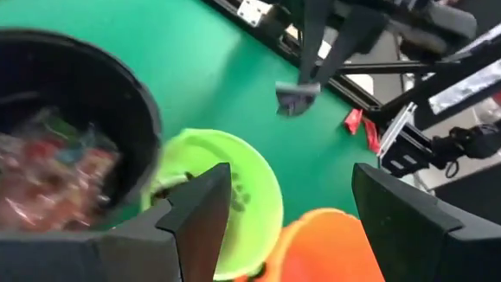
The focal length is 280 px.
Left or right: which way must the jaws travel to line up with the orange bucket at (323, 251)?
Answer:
right
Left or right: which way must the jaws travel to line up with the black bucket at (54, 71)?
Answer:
left
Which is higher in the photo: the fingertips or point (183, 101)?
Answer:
point (183, 101)
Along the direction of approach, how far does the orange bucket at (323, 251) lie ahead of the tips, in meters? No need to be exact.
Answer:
roughly 0.20 m
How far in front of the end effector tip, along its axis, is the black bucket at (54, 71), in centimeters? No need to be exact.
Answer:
roughly 17 cm
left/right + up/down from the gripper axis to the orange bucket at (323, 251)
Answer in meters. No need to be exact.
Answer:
right by 0.06 m, down by 0.23 m
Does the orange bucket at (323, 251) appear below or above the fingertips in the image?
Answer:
below
